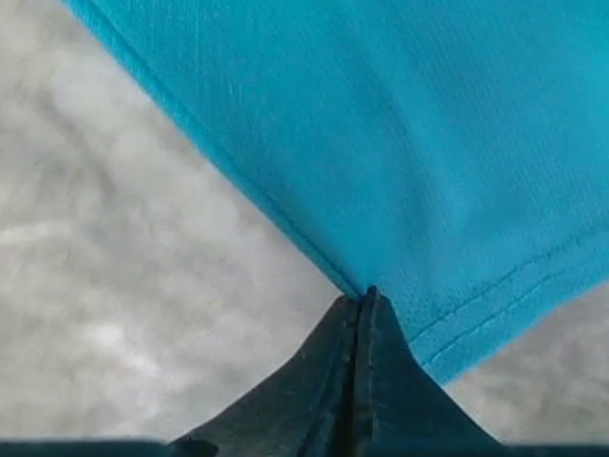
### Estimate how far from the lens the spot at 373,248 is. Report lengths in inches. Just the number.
5.9

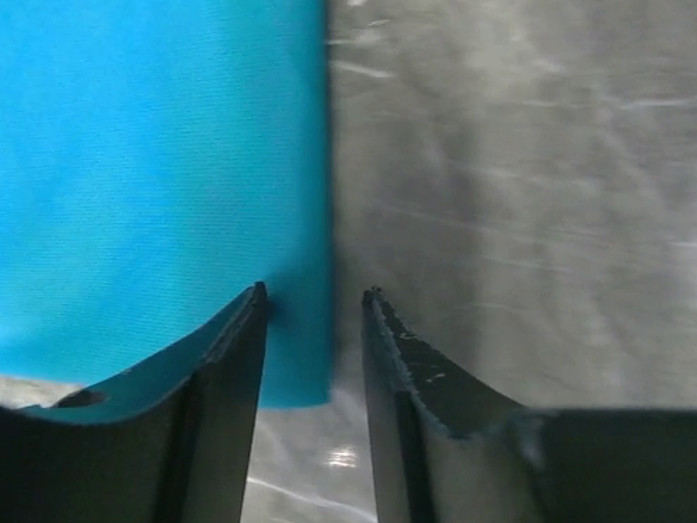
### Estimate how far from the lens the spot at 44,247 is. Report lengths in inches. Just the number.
7.1

